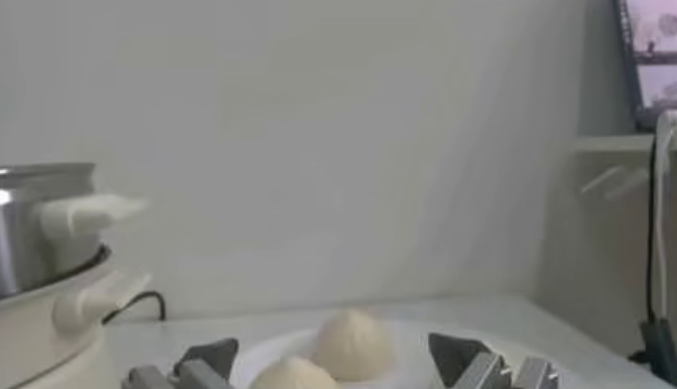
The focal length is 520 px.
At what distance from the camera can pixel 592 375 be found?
49.1 cm

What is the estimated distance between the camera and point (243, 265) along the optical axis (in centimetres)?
71.4

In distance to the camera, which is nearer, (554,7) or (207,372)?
(207,372)

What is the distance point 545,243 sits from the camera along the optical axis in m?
0.79

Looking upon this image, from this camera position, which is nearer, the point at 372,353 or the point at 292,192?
the point at 372,353

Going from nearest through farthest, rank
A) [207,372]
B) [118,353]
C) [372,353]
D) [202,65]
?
[207,372], [372,353], [118,353], [202,65]

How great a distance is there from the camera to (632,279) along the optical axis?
815mm

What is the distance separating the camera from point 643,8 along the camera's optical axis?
726mm

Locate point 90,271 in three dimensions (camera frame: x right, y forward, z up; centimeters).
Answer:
(-17.6, 35.9, -5.5)

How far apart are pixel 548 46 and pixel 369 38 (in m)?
0.26

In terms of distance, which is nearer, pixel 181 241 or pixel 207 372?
pixel 207 372

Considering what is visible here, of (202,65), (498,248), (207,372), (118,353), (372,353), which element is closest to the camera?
(207,372)

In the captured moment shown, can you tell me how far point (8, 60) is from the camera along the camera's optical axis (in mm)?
645

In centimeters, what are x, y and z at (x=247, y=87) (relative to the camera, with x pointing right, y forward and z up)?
(-12.1, 69.7, 14.1)

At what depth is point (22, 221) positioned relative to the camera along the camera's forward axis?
0.30m

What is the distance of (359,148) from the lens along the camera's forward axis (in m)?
0.73

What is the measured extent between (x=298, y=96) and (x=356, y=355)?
0.37m

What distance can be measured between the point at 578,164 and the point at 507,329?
1.024ft

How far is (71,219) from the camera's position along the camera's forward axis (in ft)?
1.05

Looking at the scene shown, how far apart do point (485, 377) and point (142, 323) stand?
0.60 m

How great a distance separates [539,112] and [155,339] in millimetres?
613

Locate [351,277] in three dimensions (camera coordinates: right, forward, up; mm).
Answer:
(19, 741, -120)

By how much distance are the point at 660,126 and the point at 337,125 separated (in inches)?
14.89
